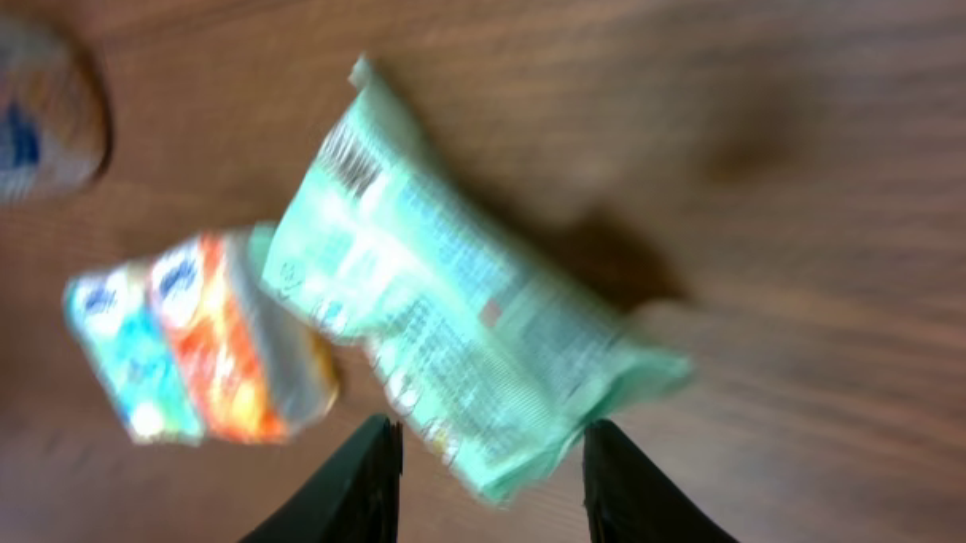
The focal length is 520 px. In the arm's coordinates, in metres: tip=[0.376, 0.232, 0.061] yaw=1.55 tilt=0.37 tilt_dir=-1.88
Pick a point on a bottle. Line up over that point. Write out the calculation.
Bottle: pixel (54, 120)
Going straight down, the gripper lands at: (560, 345)
Gap right in the image ≈ -0.196 m
Gap up in the image ≈ 0.049 m
Image right, in the arm's axes = (cos(yaw), sin(yaw)) = (cos(1.55), sin(1.55)) = (0.021, 1.000)
Image up, in the arm's axes = (-sin(yaw), cos(yaw)) = (-1.000, 0.021)
Move = gap right × image right + gap up × image up = -0.196 × (0.021, 1.000) + 0.049 × (-1.000, 0.021) = (-0.053, -0.195) m
Goal = tip + move = (0.376, 0.232) + (-0.053, -0.195) = (0.323, 0.037) m
Length of the move = √((-0.053)² + (-0.195)²) = 0.202 m
Lined up before the move (within 0.02 m)? 0.202 ≥ 0.02, so no
